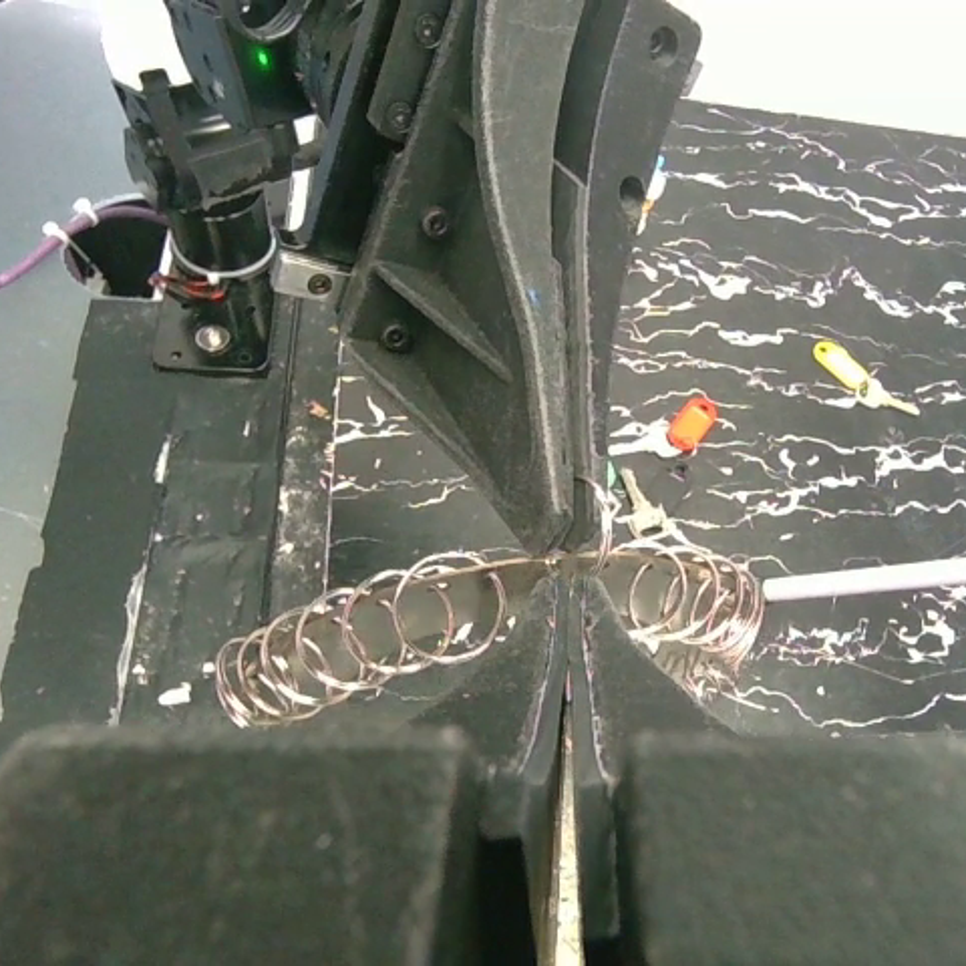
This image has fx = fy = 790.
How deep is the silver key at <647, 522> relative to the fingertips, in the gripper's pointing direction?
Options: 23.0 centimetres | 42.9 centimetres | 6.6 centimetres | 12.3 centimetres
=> 23.0 centimetres
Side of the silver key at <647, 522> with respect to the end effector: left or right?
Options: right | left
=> right
